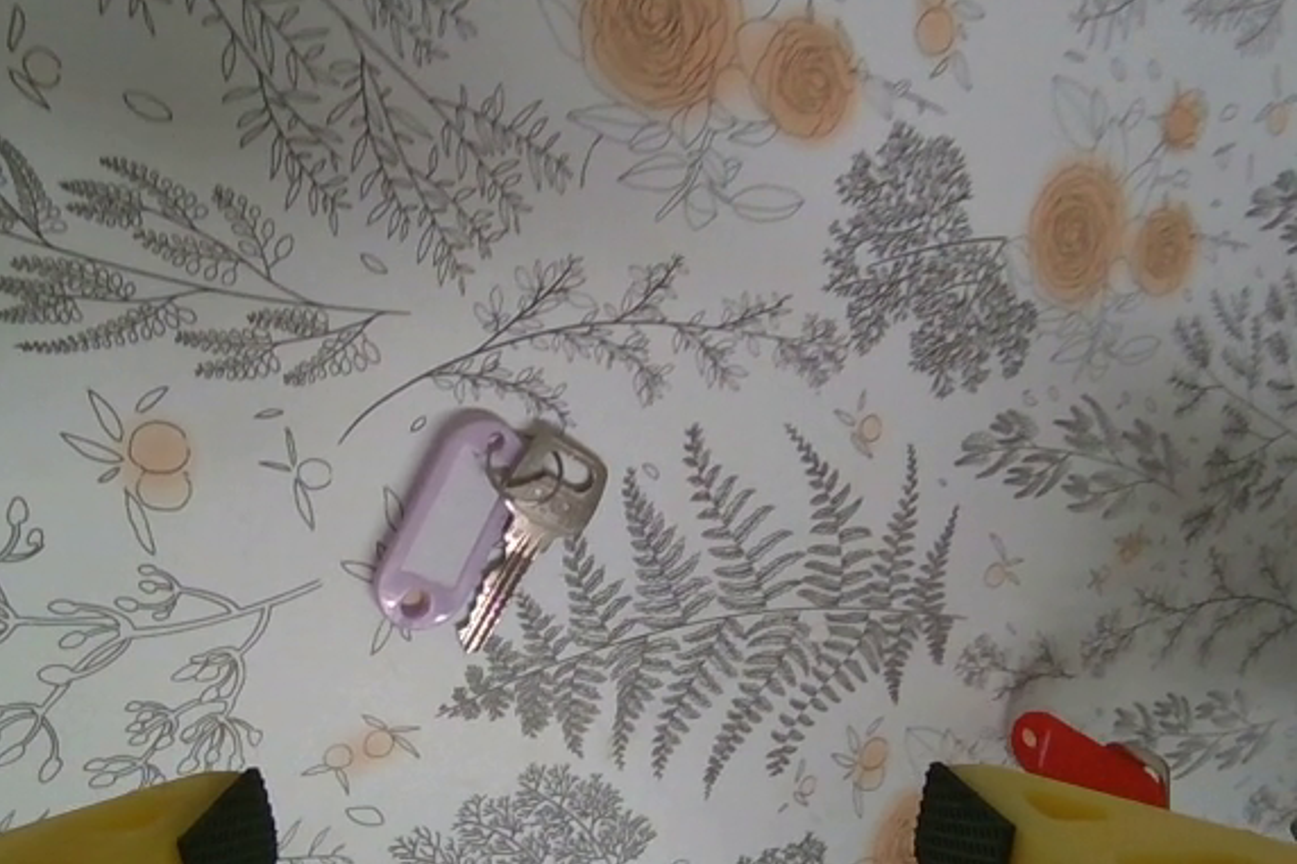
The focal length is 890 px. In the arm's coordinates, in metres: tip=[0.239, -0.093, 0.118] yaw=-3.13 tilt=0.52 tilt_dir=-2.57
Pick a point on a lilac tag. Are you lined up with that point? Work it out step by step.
Lilac tag: at (441, 558)
Going straight down, the gripper lands at: (378, 570)
Gap right in the image: about 0.014 m
Gap up in the image: about 0.000 m
Image right, in the arm's axes = (cos(yaw), sin(yaw)) = (cos(-3.13), sin(-3.13)) = (-1.000, -0.012)
Image up, in the arm's axes = (-sin(yaw), cos(yaw)) = (0.012, -1.000)
Move = gap right * image right + gap up * image up = 0.014 * (-1.000, -0.012) + 0.000 * (0.012, -1.000) = (-0.014, 0.000) m
Target = tip + move = (0.239, -0.093) + (-0.014, 0.000) = (0.225, -0.093) m
Distance to move = sqrt((-0.014)^2 + 0.000^2) = 0.014 m
Lined up (within 0.02 m)? 0.014 < 0.02, so yes
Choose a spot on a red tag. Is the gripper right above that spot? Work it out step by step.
Red tag: at (1082, 758)
Going straight down, the gripper lands at: (378, 570)
Gap right in the image: about 0.216 m
Gap up in the image: about -0.091 m
Image right, in the arm's axes = (cos(yaw), sin(yaw)) = (cos(-3.13), sin(-3.13)) = (-1.000, -0.012)
Image up, in the arm's axes = (-sin(yaw), cos(yaw)) = (0.012, -1.000)
Move = gap right * image right + gap up * image up = 0.216 * (-1.000, -0.012) + (-0.091) * (0.012, -1.000) = (-0.217, 0.088) m
Target = tip + move = (0.239, -0.093) + (-0.217, 0.088) = (0.022, -0.005) m
Distance to move = sqrt((-0.217)^2 + 0.088^2) = 0.234 m
Lined up (within 0.02 m)? 0.234 >= 0.02, so no
